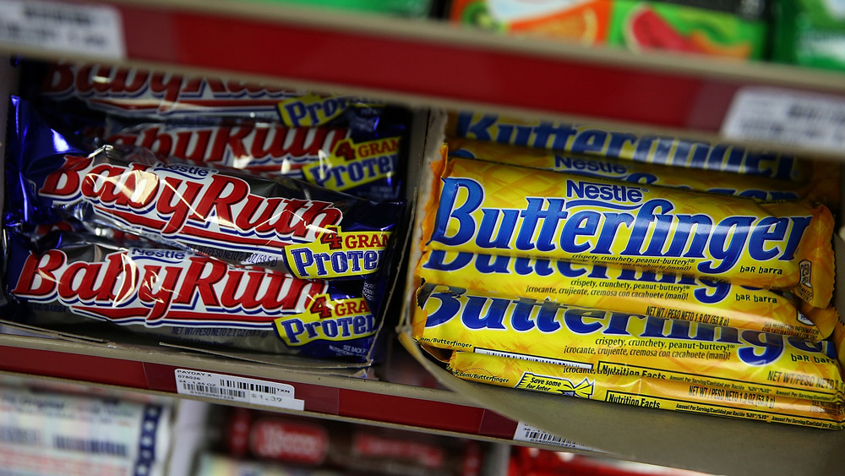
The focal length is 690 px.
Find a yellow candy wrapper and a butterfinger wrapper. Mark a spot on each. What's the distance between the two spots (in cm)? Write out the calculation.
Yellow candy wrapper: pixel (628, 291), depth ≈ 26.3 cm
Butterfinger wrapper: pixel (633, 226), depth ≈ 25.5 cm
Offset in the image plane ≈ 2.5 cm
Depth offset = 26.3 − 25.5 = 0.8 cm
Straight-line distance = √(offset in the image plane² + depth offset²) = √(2.5² + 0.8²) = 2.6 cm
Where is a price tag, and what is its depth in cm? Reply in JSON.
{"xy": [236, 389], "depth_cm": 26.3}
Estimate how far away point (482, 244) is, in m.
0.26
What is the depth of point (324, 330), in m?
0.27
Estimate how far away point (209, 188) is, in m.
0.27
